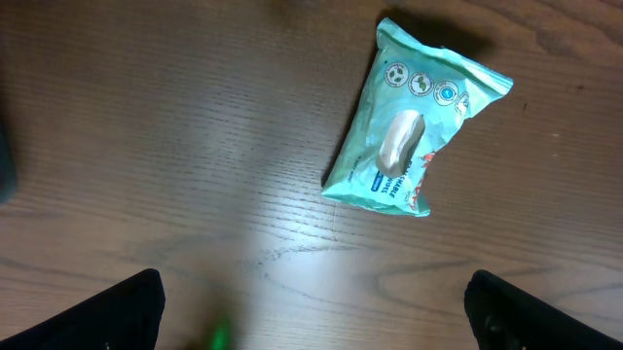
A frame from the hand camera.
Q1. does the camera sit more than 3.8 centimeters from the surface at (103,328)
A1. yep

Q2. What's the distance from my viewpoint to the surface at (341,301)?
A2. approximately 31.7 centimeters

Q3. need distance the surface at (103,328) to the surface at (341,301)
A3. approximately 27.5 centimeters

